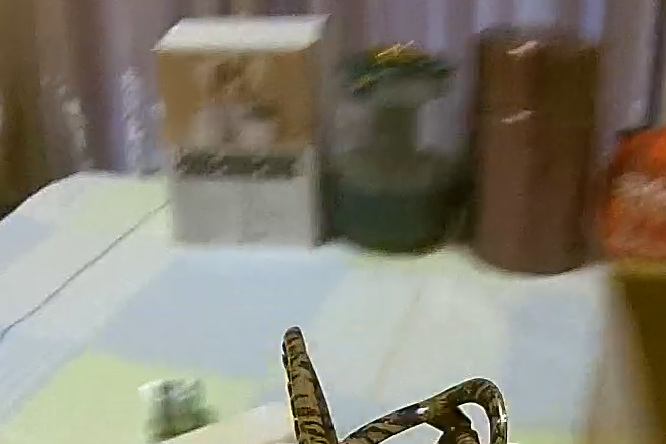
Q1. To slide the brown canister away from the centre of the photo, which side of it should you push on, right or left?
A1. left

Q2. Suppose the picture is shown in a mirror. Does the brown canister then appear on the right?
A2. no

